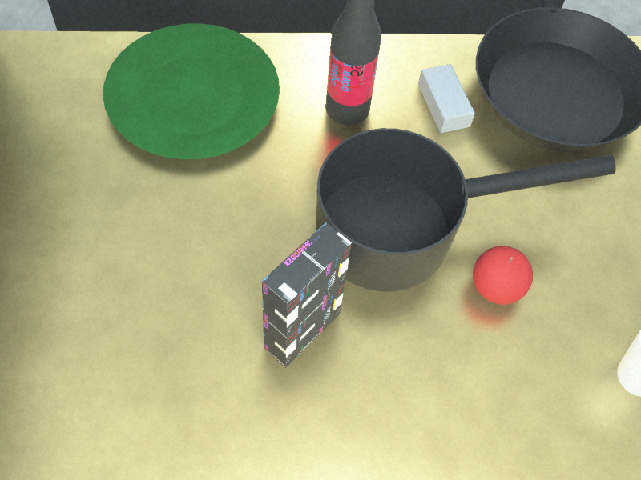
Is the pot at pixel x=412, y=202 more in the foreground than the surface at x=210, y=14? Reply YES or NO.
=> YES
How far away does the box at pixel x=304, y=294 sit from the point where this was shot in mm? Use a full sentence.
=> The z-distance from the camera to the box at pixel x=304, y=294 is 777 mm.
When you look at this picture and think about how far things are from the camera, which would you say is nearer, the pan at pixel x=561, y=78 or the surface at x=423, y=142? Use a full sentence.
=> Of the surface at x=423, y=142 and the pan at pixel x=561, y=78, the one nearer the lens is the surface at x=423, y=142.
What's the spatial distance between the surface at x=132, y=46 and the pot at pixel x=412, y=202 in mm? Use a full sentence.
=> As the crow flies, the surface at x=132, y=46 to the pot at pixel x=412, y=202 is 435 mm.
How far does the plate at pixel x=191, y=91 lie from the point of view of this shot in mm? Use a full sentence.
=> The plate at pixel x=191, y=91 appears at a camera distance of 1083 mm.
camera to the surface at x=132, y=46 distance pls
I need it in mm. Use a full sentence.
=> Along the camera's viewing axis, the surface at x=132, y=46 is 1099 mm out.
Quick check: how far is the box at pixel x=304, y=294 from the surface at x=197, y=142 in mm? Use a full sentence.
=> distance from the box at pixel x=304, y=294 to the surface at x=197, y=142 is roughly 342 mm
